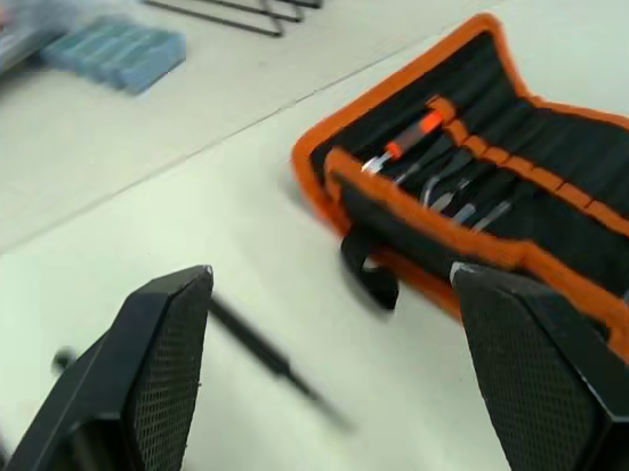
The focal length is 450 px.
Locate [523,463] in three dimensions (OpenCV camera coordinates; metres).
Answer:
(0.035, 0.038, 0.076)

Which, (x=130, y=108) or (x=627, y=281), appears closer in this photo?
(x=627, y=281)

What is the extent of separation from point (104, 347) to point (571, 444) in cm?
6.8

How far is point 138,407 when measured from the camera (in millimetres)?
59

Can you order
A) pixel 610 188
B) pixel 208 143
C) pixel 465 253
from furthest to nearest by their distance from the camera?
pixel 208 143 > pixel 610 188 > pixel 465 253

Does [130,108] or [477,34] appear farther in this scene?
[130,108]

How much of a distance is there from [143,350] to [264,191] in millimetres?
209

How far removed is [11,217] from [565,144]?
339 mm

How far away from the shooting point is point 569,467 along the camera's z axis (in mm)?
65

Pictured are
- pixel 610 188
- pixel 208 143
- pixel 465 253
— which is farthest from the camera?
pixel 208 143

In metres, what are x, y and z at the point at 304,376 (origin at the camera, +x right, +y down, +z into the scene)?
(-0.005, 0.061, 0.193)

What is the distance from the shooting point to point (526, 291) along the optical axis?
0.263 feet

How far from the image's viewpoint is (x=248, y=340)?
0.205 m

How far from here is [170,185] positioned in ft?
0.917

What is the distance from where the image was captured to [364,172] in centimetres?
21.9

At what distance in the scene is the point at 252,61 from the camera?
1.201 ft

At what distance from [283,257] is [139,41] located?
24.4 centimetres

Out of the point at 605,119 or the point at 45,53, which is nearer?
the point at 605,119

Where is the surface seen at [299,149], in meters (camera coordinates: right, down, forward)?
(-0.009, -0.046, 0.245)

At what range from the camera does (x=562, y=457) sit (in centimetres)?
6.6

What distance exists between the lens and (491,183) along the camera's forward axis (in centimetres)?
25.0

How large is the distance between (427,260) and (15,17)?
14.08 inches

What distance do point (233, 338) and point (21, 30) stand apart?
311mm
